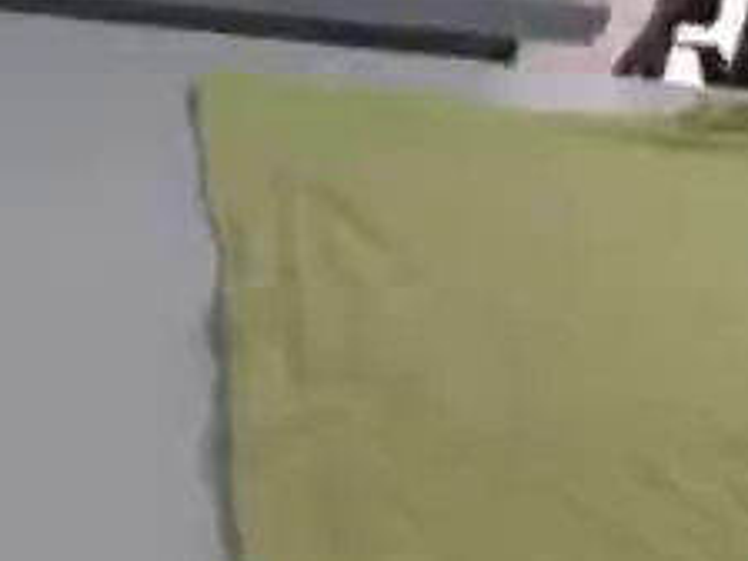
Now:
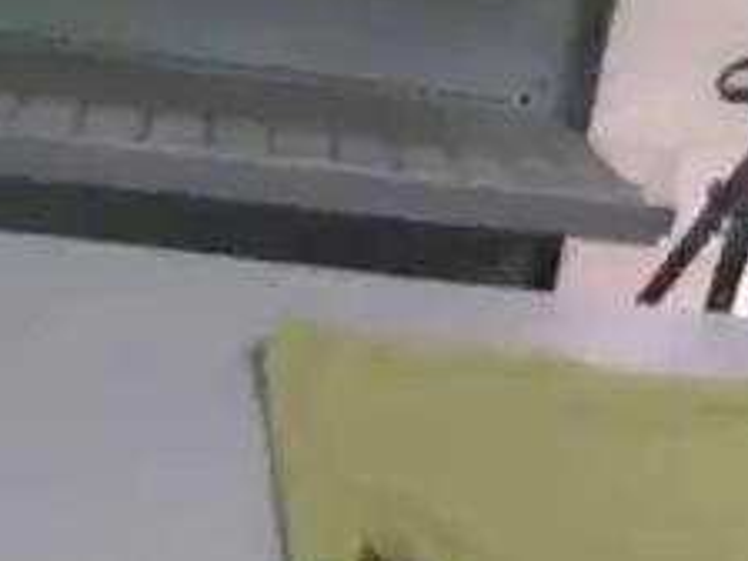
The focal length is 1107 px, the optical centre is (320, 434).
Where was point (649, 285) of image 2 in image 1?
hidden
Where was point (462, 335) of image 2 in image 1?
[374, 87]
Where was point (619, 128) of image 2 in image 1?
out of view
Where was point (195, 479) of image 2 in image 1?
[145, 175]
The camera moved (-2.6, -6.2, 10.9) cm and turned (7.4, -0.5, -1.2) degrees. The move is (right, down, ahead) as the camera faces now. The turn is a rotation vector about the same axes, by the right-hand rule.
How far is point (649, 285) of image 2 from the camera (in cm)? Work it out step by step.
In image 1: hidden, so can't triangulate
Depth by eye ≈ 139.8 cm
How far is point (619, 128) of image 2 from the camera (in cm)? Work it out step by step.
In image 1: out of view, so can't triangulate
Depth by eye ≈ 131.3 cm
